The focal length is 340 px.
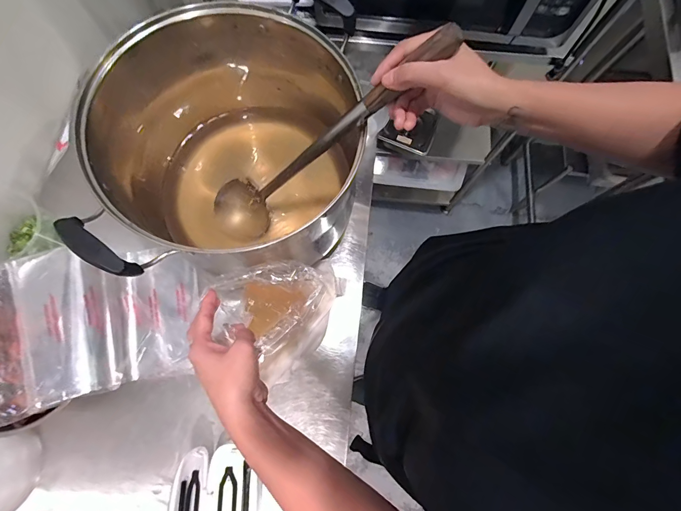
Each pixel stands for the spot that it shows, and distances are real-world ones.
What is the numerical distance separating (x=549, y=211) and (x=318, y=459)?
4.902 feet

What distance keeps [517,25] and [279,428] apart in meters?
0.741

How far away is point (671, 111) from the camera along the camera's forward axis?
0.306 m

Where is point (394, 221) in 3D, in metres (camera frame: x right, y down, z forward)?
(0.225, -0.140, 1.437)

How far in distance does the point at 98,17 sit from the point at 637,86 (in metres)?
0.939

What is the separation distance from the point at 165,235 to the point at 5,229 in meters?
0.272

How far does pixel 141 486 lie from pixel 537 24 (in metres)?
1.120

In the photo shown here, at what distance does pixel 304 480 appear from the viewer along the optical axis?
0.986 feet

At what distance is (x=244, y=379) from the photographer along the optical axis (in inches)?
12.72

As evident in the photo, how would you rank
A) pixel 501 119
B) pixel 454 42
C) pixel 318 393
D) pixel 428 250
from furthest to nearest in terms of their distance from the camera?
pixel 318 393 > pixel 428 250 > pixel 501 119 > pixel 454 42

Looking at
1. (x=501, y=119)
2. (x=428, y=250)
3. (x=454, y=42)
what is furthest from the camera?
(x=428, y=250)

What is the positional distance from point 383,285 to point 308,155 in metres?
0.941

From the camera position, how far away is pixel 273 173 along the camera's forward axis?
0.668 meters

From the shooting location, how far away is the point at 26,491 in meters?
0.531

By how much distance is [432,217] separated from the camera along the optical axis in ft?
4.710

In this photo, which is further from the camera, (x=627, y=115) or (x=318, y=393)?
(x=318, y=393)

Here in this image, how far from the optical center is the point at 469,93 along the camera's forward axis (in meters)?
0.320

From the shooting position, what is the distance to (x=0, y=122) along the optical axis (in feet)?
1.919

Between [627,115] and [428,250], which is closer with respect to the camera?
[627,115]

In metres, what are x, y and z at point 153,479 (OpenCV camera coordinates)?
(-0.359, 0.429, 0.660)

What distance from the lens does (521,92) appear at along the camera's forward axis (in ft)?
1.047

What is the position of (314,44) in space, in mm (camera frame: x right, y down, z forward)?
(-34, -278, 454)

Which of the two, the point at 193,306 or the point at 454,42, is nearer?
the point at 454,42
